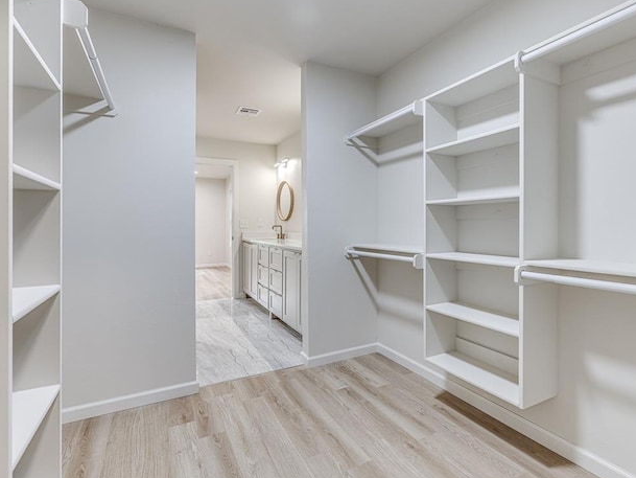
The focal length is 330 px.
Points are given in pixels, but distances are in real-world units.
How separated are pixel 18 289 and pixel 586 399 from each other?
7.87 feet

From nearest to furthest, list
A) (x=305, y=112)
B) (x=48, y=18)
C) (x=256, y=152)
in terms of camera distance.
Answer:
(x=48, y=18)
(x=305, y=112)
(x=256, y=152)

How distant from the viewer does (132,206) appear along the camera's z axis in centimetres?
208

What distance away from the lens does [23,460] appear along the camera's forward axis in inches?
46.5

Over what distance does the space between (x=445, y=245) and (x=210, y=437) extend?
5.80 feet

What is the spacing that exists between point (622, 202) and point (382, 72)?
2.08 m

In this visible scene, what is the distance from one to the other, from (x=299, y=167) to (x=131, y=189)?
2739 millimetres

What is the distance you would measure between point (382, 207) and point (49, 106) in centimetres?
230

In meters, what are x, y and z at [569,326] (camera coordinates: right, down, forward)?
(1.21, 0.42, 1.60)

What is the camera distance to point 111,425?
1885mm

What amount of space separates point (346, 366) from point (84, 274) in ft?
6.40

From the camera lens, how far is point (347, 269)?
2831 millimetres

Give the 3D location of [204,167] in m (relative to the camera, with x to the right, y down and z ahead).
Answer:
(-2.41, -1.50, 6.97)

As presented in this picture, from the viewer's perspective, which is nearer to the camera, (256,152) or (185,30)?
(185,30)

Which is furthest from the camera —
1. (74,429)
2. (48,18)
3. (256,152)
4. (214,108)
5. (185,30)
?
(256,152)

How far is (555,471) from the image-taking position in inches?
59.9

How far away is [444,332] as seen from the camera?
213 cm

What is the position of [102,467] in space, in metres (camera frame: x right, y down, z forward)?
(-1.01, 1.07, 1.55)

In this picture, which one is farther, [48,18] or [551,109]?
[551,109]

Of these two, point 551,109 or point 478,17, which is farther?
point 478,17

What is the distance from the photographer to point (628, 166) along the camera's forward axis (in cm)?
140

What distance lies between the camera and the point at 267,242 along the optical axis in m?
4.25

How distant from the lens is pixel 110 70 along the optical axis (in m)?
2.01
